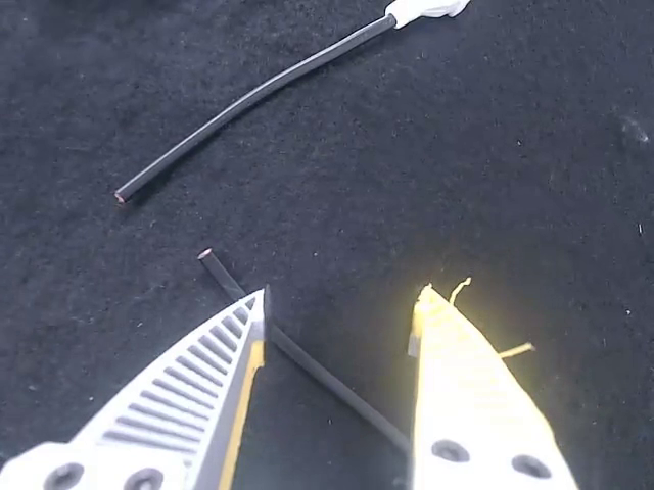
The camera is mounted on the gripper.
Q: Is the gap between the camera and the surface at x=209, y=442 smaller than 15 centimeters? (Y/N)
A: Y
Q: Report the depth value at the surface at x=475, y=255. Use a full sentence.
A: The camera is separated from the surface at x=475, y=255 by 19.1 centimeters.
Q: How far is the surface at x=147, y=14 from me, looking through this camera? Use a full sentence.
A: The camera is separated from the surface at x=147, y=14 by 17.1 centimeters.
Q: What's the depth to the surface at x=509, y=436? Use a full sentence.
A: The surface at x=509, y=436 has a depth from the camera of 7.8 centimeters.
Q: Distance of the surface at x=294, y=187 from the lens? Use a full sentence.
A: In camera coordinates, the surface at x=294, y=187 has a depth of 17.5 centimeters.
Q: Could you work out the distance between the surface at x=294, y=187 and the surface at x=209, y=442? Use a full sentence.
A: Taking depth into account, the surface at x=294, y=187 and the surface at x=209, y=442 are 11.0 centimeters apart.
